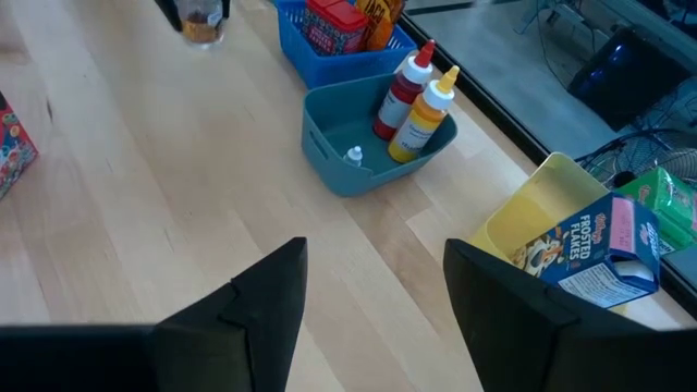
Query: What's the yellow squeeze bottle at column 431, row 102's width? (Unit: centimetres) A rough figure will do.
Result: About 3 cm.
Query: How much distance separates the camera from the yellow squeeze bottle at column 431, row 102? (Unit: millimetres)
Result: Somewhere near 338 mm.
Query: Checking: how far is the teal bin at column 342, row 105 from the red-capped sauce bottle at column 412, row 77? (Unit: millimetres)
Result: The distance is about 78 mm.
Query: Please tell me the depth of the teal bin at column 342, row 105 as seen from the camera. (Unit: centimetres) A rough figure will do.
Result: Estimated at 38 cm.
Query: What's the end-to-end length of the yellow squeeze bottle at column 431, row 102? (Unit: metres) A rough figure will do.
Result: I'd say 0.11 m.
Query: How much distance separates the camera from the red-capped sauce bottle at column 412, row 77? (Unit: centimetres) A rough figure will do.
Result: Roughly 35 cm.
